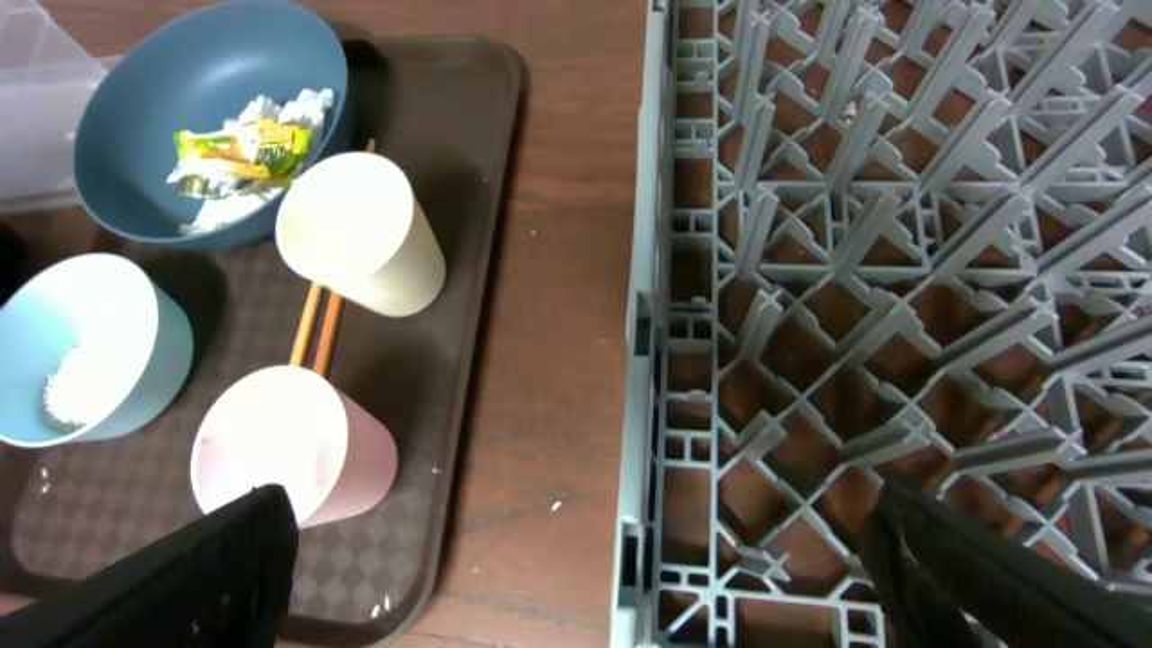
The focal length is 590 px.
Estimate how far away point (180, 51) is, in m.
0.429
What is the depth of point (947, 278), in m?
0.319
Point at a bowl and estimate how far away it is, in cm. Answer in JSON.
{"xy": [90, 306], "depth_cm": 38.0}
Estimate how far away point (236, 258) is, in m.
0.406
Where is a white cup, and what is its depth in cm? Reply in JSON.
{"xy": [357, 245], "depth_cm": 30.0}
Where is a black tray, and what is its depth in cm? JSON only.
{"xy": [94, 495], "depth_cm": 36.1}
